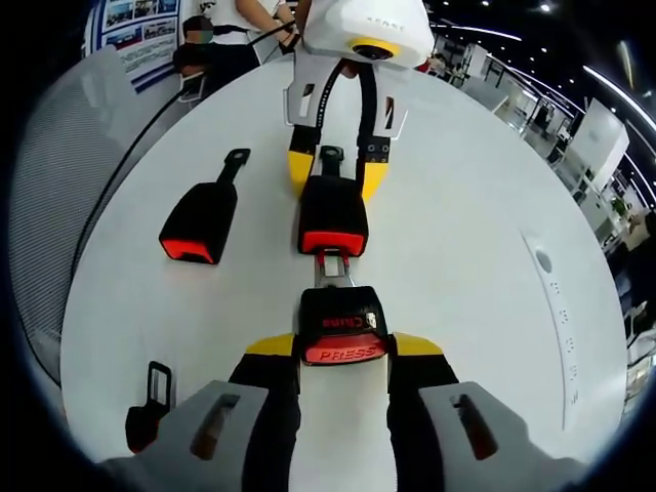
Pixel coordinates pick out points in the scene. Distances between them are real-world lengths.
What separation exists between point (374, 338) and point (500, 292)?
154mm

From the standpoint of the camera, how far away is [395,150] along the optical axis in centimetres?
28.0

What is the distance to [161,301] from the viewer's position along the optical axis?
0.124 m

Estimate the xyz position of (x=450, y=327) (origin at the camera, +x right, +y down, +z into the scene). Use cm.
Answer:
(8.9, 6.5, 14.4)

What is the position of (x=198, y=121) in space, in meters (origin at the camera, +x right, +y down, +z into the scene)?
(-0.252, -0.225, 0.292)

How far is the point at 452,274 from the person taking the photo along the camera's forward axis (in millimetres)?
173

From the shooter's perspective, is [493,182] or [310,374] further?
[493,182]

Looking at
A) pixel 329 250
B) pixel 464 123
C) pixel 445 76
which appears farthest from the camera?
pixel 445 76

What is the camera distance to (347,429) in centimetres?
9.7

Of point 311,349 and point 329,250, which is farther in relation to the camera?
point 329,250

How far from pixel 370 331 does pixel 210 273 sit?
0.122 metres

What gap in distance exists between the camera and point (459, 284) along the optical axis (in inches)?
6.61

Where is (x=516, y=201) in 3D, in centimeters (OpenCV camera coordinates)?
(30.9, -7.4, 27.3)

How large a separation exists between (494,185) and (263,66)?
2.900 ft

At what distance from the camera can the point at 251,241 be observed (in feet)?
0.548

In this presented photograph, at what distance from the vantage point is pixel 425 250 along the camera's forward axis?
184 mm

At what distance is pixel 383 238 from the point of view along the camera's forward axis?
186 millimetres

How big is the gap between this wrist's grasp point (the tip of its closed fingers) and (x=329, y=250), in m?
0.065

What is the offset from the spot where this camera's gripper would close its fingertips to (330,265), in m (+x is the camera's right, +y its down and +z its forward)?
(-0.008, -0.046, 0.028)

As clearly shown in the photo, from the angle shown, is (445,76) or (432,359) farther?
(445,76)

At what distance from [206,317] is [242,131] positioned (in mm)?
265

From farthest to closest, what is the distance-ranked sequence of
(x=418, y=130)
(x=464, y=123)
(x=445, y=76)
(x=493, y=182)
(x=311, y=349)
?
(x=445, y=76), (x=464, y=123), (x=418, y=130), (x=493, y=182), (x=311, y=349)

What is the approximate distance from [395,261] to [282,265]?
0.293 ft

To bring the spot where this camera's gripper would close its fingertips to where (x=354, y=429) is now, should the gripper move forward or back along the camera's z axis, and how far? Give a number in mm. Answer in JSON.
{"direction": "back", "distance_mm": 28}

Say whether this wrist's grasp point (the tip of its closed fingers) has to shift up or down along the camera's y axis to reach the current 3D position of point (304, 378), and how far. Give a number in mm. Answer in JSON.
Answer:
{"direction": "down", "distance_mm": 21}

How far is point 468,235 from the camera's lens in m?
0.205

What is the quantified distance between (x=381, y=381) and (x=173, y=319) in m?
0.152
